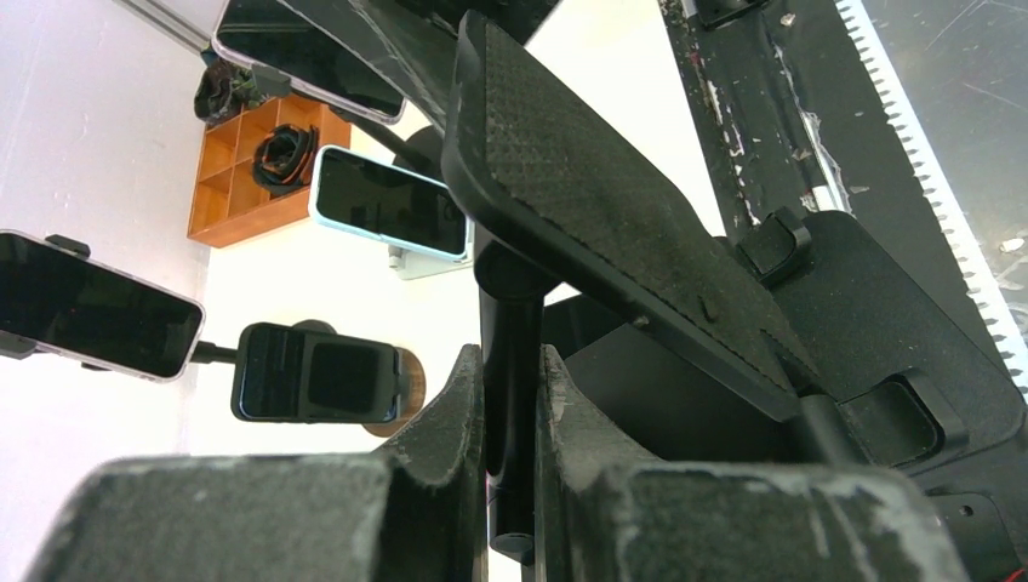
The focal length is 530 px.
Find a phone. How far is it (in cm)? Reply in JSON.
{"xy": [97, 315], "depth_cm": 39.9}
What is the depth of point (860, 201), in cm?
38.3
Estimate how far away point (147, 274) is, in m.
0.701
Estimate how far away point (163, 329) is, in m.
0.430
